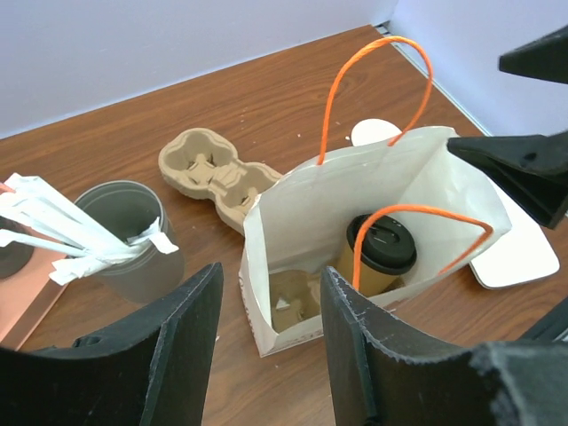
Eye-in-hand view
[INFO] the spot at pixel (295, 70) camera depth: 0.734 m
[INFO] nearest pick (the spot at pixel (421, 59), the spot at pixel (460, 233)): the spot at pixel (460, 233)
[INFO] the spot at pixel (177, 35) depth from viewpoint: 0.604 m
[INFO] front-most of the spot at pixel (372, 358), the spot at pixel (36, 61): the spot at pixel (372, 358)
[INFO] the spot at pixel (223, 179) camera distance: 0.510 m
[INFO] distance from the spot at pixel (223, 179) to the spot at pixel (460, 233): 0.323 m
